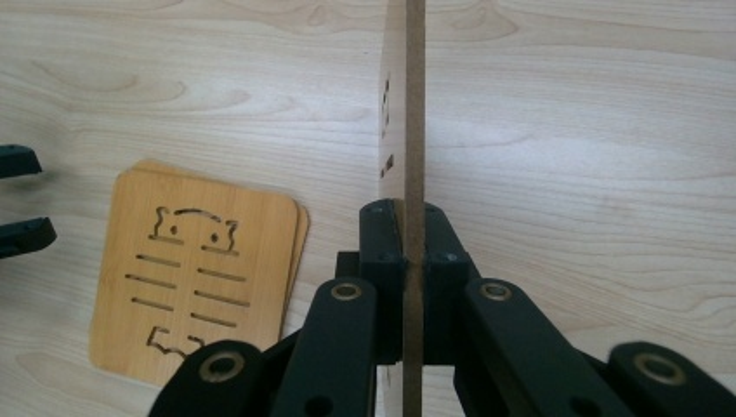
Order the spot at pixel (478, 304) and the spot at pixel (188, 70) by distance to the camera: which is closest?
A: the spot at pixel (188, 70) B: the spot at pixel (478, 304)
B
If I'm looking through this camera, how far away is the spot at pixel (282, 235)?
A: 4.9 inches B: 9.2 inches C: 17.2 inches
B
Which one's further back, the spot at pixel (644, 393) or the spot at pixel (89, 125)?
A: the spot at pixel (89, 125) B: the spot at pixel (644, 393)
A
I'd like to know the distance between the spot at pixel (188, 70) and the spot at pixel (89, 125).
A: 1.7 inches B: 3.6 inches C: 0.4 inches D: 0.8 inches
B
